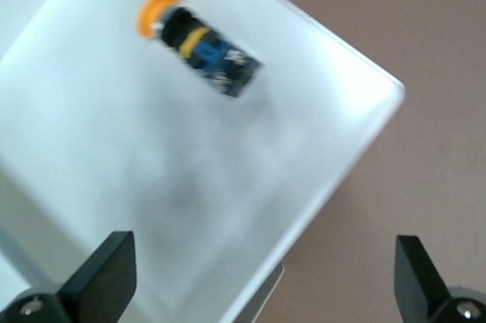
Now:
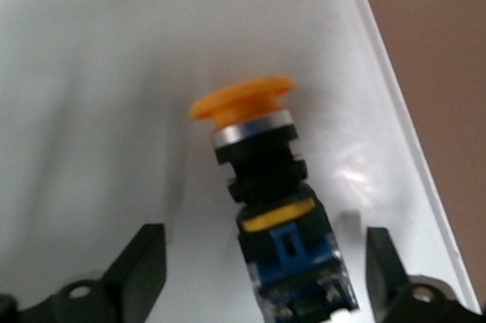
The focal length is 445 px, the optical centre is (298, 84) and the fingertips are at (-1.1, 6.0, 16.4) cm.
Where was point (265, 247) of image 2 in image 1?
[198, 59]
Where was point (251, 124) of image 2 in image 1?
[162, 13]
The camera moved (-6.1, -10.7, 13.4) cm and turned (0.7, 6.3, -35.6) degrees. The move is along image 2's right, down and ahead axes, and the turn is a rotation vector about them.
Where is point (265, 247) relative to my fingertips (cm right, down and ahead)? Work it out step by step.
Same point in image 1: (198, 59)
Lens distortion: small
With the camera's turn undone = (198, 59) rotated by (-0.7, -6.3, 35.6) degrees = (181, -6)
Parallax in y = -6 − 247 = -253 px
Pixels from centre = -6 − 84 = -90 px
Depth = (focal length × move down − pixels from centre × move ahead) ÷ parallax = (445 × (-10.7) − (-90) × 13.4) ÷ (-253) = (-4761.5 − (-1206)) ÷ (-253) = -3555.5 ÷ (-253) = 14.1 cm
Right of the camera = (x − centre x) × depth ÷ focal length = (265 − 298) × 14.1 ÷ 445 = -1.0 cm
Down from the camera = (y − centre y) × depth ÷ focal length = (247 − 84) × 14.1 ÷ 445 = 5.2 cm
From the fingertips = (right, down, depth) − fingertips = (-1.0, 5.2, 14.1) − (-1.1, 6.0, 16.4) = (0.1, -0.8, -2.3) cm
Between the fingers? maybe
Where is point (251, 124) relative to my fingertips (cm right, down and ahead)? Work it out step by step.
Same point in image 1: (162, 13)
Lens distortion: small
With the camera's turn undone = (162, 13) rotated by (-0.7, -6.3, 35.6) degrees = (179, -67)
Parallax in y = -67 − 124 = -191 px
Pixels from centre = -67 − 84 = -151 px
Depth = (focal length × move down − pixels from centre × move ahead) ÷ parallax = (445 × (-10.7) − (-151) × 13.4) ÷ (-191) = (-4761.5 − (-2023.4)) ÷ (-191) = -2738.1 ÷ (-191) = 14.3 cm
Right of the camera = (x − centre x) × depth ÷ focal length = (251 − 298) × 14.3 ÷ 445 = -1.5 cm
Down from the camera = (y − centre y) × depth ÷ focal length = (124 − 84) × 14.3 ÷ 445 = 1.3 cm
From the fingertips = (right, down, depth) − fingertips = (-1.5, 1.3, 14.3) − (-1.1, 6.0, 16.4) = (-0.4, -4.7, -2.1) cm
Between the fingers? no
